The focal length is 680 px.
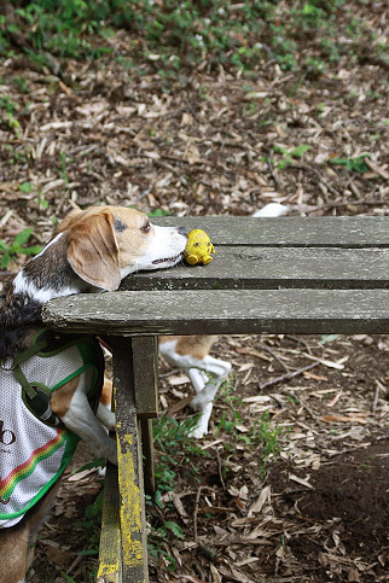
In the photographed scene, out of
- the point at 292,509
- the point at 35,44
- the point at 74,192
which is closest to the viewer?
the point at 292,509

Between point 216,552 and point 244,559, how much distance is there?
0.15 metres

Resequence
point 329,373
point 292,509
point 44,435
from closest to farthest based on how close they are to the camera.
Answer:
1. point 44,435
2. point 292,509
3. point 329,373

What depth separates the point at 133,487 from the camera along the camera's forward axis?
8.86 ft

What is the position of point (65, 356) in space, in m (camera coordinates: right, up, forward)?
(-0.53, -0.27, 2.86)

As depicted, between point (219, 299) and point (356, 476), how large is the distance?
1.84 m

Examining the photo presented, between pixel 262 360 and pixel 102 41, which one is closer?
pixel 262 360

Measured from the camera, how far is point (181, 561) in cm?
352

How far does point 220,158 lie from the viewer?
6704mm

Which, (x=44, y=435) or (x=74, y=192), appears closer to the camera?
(x=44, y=435)

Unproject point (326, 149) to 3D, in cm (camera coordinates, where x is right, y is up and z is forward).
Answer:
(134, 145, 689)

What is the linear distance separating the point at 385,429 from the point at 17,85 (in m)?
5.09

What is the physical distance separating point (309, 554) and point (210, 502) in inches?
25.2

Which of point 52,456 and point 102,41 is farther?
point 102,41

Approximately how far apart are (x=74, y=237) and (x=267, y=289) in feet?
2.73

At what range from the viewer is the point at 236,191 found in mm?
6395

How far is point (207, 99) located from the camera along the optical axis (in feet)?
24.1

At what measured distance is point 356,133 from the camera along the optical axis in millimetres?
7073

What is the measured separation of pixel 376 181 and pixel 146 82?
8.94 ft

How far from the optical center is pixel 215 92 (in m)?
7.46

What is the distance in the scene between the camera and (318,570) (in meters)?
3.41

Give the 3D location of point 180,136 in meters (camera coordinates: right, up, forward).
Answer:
(-0.14, 1.56, 6.88)

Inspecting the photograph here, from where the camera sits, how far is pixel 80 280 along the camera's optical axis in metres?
2.89
